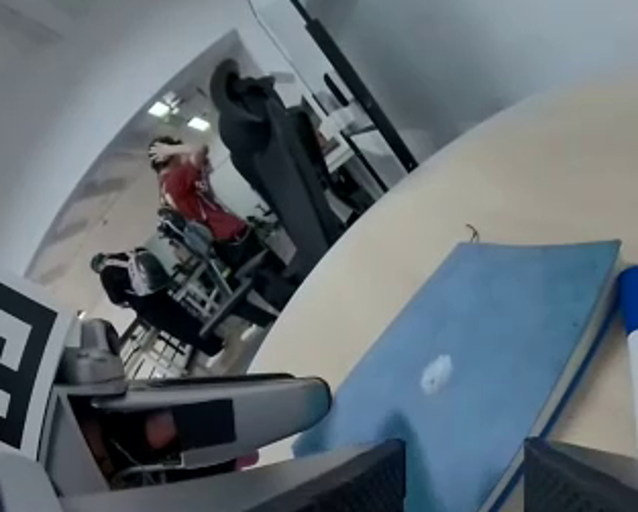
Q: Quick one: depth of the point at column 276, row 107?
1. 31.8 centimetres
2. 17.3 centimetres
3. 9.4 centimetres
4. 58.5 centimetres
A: 4
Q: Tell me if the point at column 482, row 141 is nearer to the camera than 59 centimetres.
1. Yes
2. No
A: 1
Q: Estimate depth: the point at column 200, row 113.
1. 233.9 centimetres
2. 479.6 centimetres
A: 2
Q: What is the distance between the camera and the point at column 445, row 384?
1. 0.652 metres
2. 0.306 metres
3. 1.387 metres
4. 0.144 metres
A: 4
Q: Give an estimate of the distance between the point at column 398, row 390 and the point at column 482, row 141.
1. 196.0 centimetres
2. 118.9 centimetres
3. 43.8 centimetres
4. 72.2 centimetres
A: 3
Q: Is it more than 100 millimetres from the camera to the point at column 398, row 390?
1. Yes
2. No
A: 1
